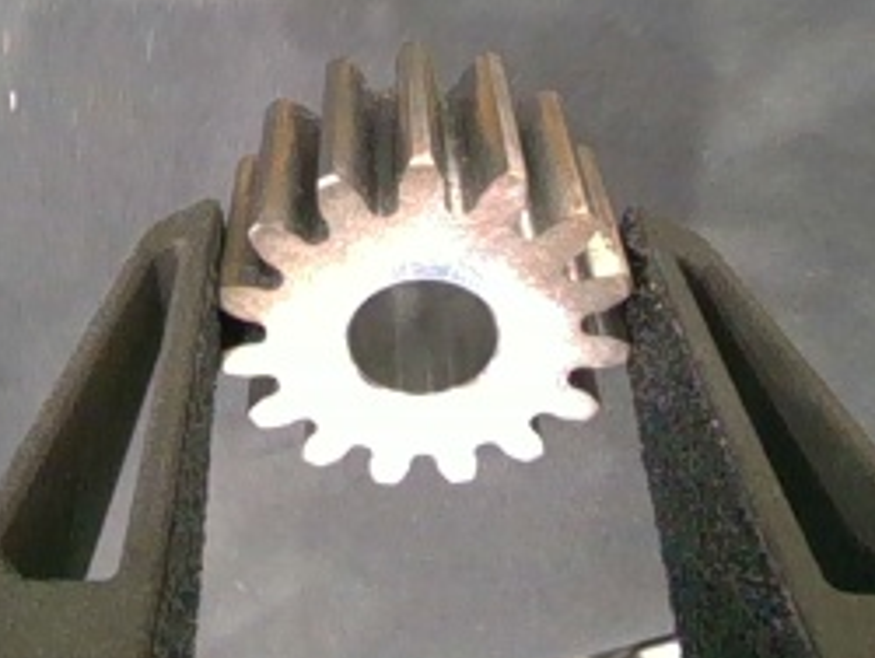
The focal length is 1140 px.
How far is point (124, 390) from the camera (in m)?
0.10
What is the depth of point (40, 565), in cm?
8.1
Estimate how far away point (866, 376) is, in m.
0.21
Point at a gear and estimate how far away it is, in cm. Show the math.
Location: (428, 278)
Edges: (225, 264), (624, 264)
Apparent span = 624 - 225 = 399 px
Physical span ~ 3.8 cm
Depth = focal length * physical span / apparent span = 1140 * 3.8 / 399 = 10.9 cm
